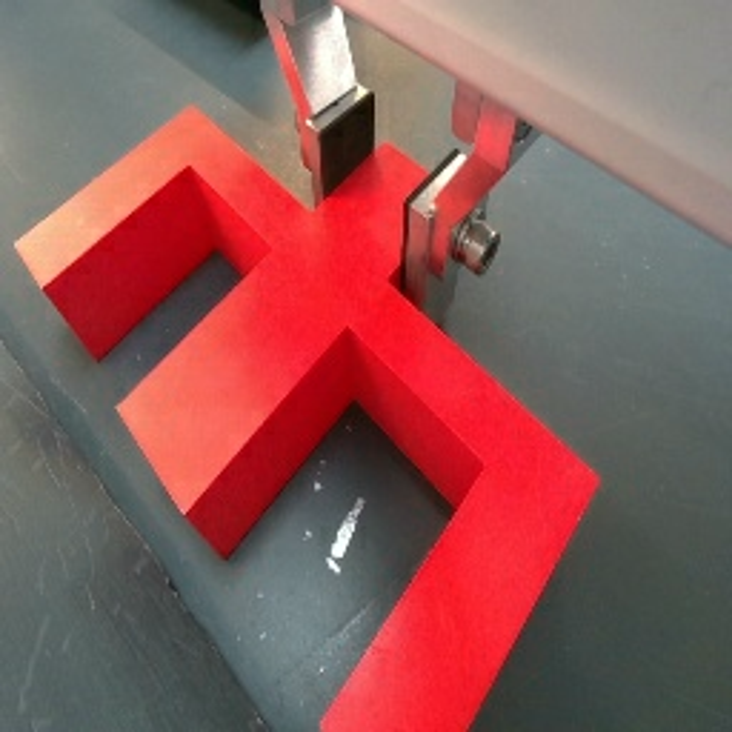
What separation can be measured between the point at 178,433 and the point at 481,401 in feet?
0.258

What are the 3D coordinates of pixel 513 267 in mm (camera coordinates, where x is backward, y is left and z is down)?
(-161, -56, -27)

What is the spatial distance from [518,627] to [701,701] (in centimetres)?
5.4

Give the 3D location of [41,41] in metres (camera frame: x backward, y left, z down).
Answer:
(-0.238, 0.170, -0.131)

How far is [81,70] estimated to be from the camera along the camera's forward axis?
0.738 ft

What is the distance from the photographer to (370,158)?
0.155 meters

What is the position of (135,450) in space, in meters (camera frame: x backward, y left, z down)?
(-0.139, 0.070, 0.020)

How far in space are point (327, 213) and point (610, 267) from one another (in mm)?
102

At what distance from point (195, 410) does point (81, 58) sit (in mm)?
198

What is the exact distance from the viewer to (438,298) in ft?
0.480

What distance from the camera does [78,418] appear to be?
0.145 metres

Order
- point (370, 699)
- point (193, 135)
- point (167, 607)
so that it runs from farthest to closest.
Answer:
point (193, 135) > point (167, 607) > point (370, 699)

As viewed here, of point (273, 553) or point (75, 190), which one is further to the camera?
point (75, 190)

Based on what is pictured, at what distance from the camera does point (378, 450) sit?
135 millimetres

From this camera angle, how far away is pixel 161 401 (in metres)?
0.120

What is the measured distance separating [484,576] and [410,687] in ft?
0.077

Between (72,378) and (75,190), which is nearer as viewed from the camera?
(72,378)

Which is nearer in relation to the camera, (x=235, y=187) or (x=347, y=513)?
(x=347, y=513)

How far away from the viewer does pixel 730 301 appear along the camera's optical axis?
5.92 inches

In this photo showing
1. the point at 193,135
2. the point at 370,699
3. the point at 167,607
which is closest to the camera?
the point at 370,699

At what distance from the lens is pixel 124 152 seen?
19.7 centimetres

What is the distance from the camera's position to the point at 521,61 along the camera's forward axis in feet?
0.216

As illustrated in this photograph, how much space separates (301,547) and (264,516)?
0.013 metres
